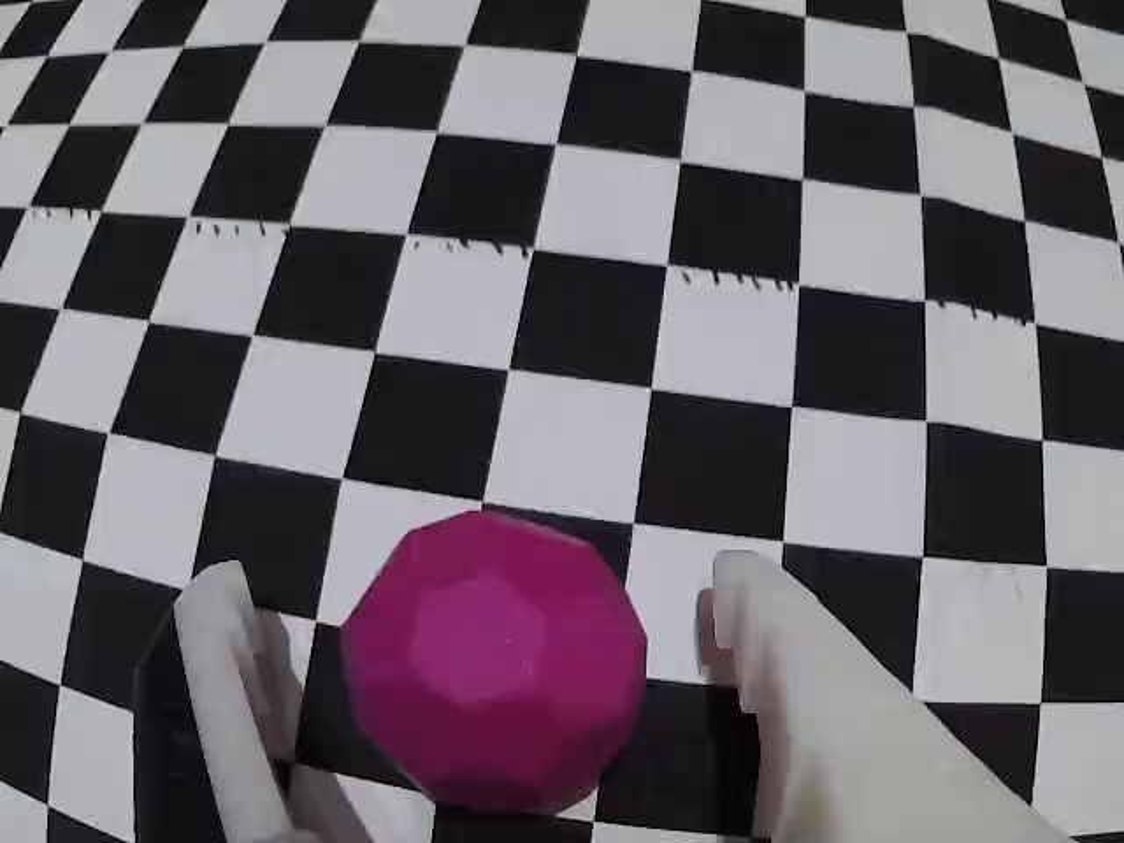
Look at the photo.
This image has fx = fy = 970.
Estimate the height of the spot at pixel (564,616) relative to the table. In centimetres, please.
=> 2.9
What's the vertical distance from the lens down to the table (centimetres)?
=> 12.3
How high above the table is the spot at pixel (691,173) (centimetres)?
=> 0.0
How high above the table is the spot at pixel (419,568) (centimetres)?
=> 2.8
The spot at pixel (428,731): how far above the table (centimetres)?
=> 2.8
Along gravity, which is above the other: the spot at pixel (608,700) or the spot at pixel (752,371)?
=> spot at pixel (608,700)
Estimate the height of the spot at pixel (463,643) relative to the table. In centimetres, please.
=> 3.1
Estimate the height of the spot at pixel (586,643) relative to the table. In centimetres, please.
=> 2.8
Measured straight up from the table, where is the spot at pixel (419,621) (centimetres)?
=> 3.1
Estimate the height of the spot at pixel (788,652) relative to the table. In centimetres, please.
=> 3.0
